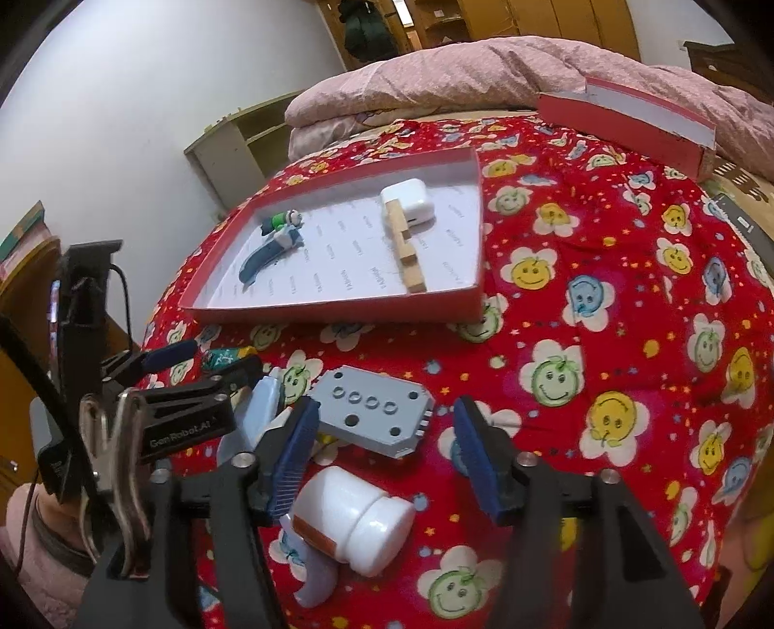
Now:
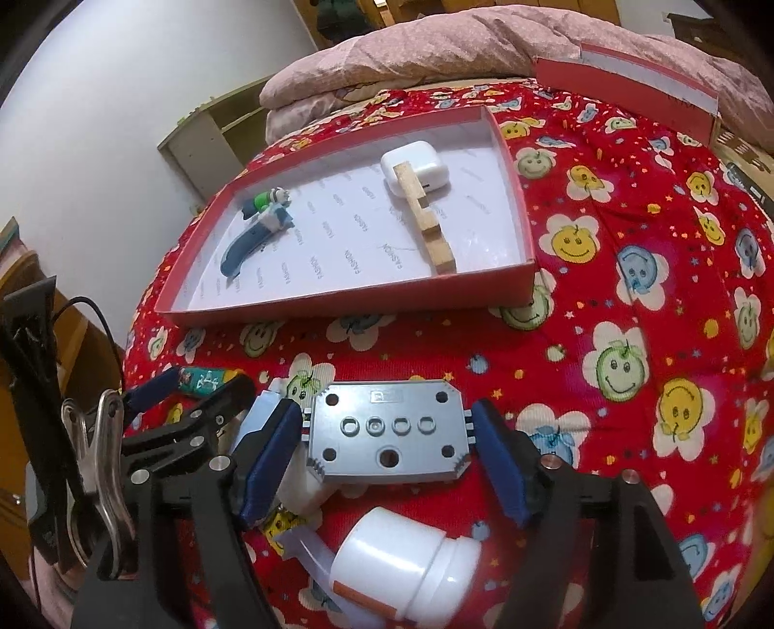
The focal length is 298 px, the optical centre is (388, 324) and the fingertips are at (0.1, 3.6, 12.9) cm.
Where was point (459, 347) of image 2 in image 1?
[420, 352]
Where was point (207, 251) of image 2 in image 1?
[227, 259]
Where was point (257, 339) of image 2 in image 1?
[264, 337]
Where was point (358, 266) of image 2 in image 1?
[351, 284]
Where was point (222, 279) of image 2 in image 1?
[239, 285]
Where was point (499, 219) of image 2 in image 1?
[468, 251]
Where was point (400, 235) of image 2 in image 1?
[387, 261]
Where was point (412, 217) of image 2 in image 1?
[396, 246]
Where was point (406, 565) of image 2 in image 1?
[348, 510]
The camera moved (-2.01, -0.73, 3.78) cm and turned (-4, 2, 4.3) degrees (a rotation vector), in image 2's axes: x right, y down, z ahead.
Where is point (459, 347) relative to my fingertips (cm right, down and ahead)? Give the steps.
Match in image 1: (420, 352)
Lens distortion: small
Corrected for the turn = (420, 352) rotated by (4, -2, -4.3) degrees = (411, 329)
Parallax in x = 411 - 459 = -48 px
Pixels from centre = 411 - 388 = 23 px
Depth = (focal length * move right - pixels from centre * move ahead) / parallax = (298 * (-2.01) - 23 * 3.78) / (-48) = (-598.98 - 86.94) / (-48) = -685.92 / (-48) = 14.3 cm
Right of the camera = (x - centre x) * depth / focal length = (459 - 388) * 14.3 / 298 = 3.4 cm
Down from the camera = (y - centre y) * depth / focal length = (347 - 324) * 14.3 / 298 = 1.1 cm
Offset = (right, down, depth) - fingertips = (3.4, 1.1, 14.3) - (0.1, 3.6, 12.9) = (3.3, -2.5, 1.4) cm
Would closing now pinch that exact spot? no
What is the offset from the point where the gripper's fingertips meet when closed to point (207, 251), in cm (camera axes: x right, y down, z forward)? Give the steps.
Match in image 1: (227, 259)
Lens distortion: too large to triangulate
Depth ≈ 25.8 cm
Right of the camera ≈ -18.5 cm
Down from the camera ≈ -7.5 cm
Offset = (right, down, depth) - fingertips = (-18.5, -7.5, 25.8) - (0.1, 3.6, 12.9) = (-18.6, -11.1, 12.9) cm
Would closing now pinch that exact spot? no
